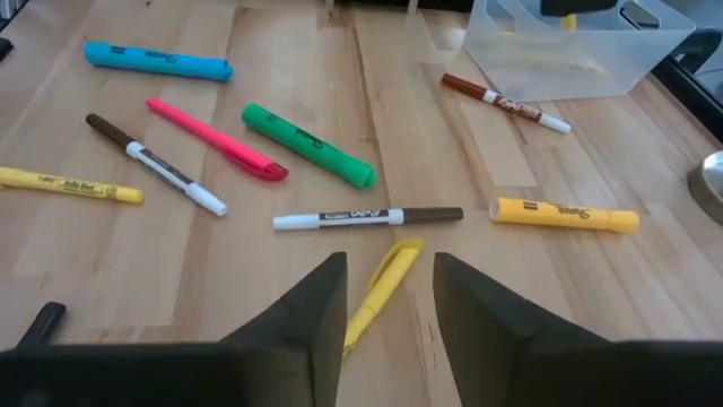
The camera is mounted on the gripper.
Looking through the wrist camera, do I go up or down to face the loose yellow marker at pixel (x=382, y=286) head-on?
down
How far is the loose yellow marker at pixel (x=382, y=286) beyond where the jaws currently end, along the gripper axis? [millimeters]
96 mm
